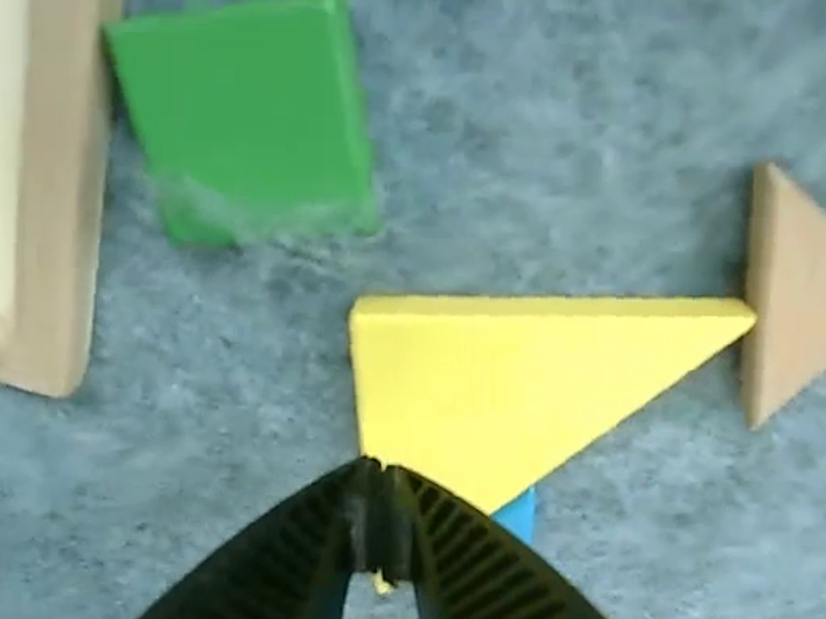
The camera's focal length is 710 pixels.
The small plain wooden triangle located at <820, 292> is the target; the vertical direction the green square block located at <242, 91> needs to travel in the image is down.
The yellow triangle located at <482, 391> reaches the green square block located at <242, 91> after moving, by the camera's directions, 1.4 inches left, 1.8 inches up and 0.9 inches back.
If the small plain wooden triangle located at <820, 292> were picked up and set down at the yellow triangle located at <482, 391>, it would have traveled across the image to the left.
